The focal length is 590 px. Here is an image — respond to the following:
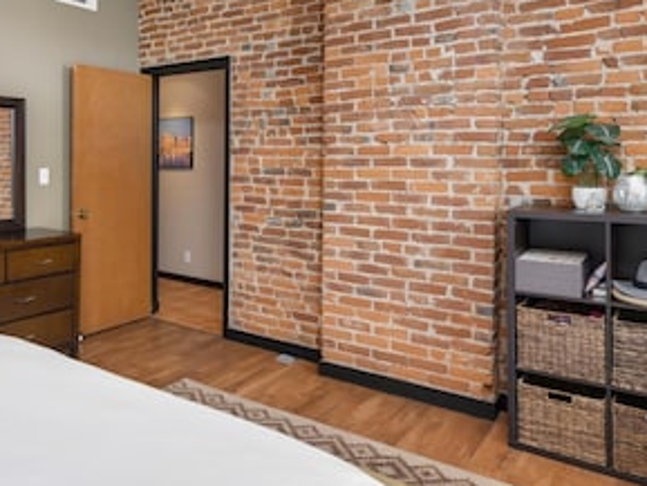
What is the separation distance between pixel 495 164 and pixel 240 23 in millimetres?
2093

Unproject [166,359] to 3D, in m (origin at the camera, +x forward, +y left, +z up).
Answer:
(3.92, 1.06, -0.77)

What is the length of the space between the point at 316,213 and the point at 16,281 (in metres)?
1.99

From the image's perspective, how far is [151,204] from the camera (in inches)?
187

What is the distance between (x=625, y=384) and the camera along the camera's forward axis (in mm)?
2919

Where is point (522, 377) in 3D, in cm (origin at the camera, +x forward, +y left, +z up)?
(315, -87, -60)

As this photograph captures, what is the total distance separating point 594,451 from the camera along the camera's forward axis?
3.01 metres

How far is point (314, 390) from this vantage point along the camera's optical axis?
363cm

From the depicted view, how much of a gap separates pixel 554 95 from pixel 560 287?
39.5 inches

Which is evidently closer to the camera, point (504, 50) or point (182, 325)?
point (504, 50)

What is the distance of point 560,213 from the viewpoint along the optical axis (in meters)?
2.90

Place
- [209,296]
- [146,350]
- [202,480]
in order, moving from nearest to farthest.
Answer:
1. [202,480]
2. [146,350]
3. [209,296]

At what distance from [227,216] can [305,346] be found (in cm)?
109

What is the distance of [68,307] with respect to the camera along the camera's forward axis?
3640mm

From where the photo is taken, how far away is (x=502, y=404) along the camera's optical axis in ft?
11.6

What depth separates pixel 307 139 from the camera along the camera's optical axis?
4.05 meters

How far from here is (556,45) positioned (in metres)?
3.24

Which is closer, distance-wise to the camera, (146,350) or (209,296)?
(146,350)

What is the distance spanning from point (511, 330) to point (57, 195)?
3.04 metres

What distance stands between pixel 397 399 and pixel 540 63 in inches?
77.1

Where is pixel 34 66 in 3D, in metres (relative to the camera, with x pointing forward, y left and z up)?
(3.75, 2.04, 1.25)

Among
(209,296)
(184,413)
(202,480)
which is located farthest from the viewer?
(209,296)

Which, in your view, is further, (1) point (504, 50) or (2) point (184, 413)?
(1) point (504, 50)
